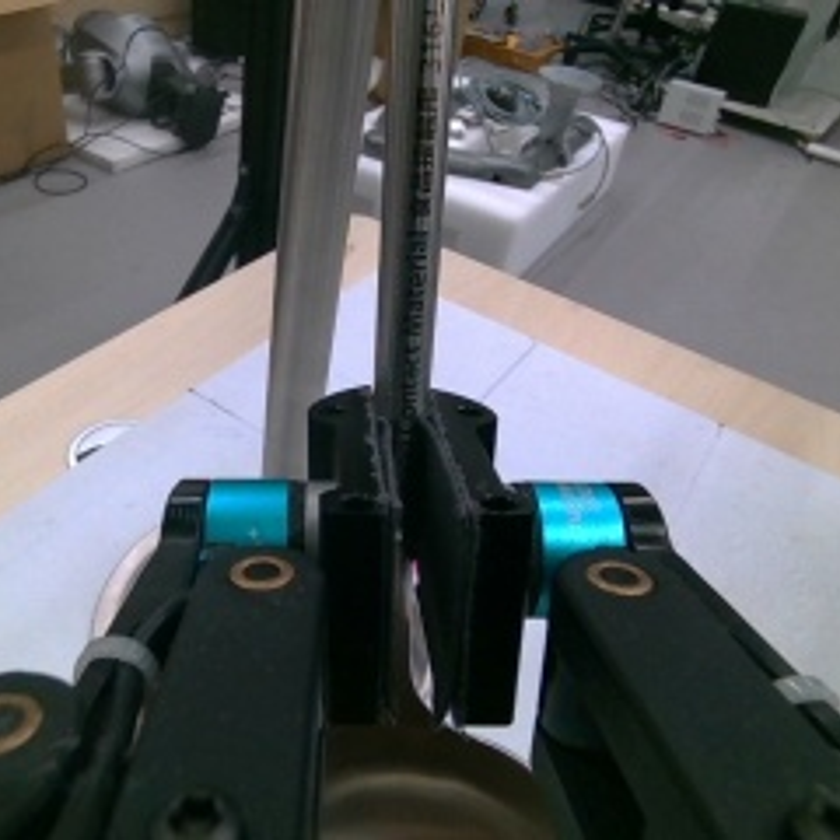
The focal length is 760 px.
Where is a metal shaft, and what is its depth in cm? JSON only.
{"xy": [330, 89], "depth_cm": 17.2}
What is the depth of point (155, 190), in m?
2.069
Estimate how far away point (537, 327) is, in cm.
54.5
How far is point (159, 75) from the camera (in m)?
2.283
